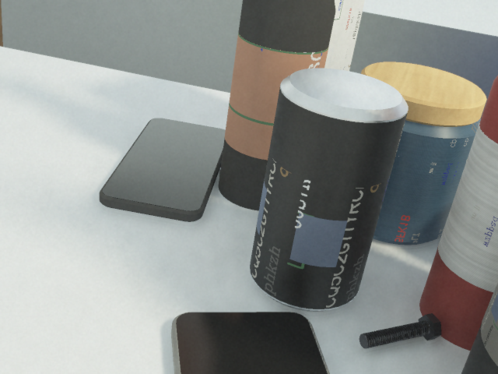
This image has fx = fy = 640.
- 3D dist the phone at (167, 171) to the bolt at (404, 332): 20.8 cm
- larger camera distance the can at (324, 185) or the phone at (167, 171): The phone
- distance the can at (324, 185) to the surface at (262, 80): 11.5 cm
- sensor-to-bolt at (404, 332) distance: 33.7 cm
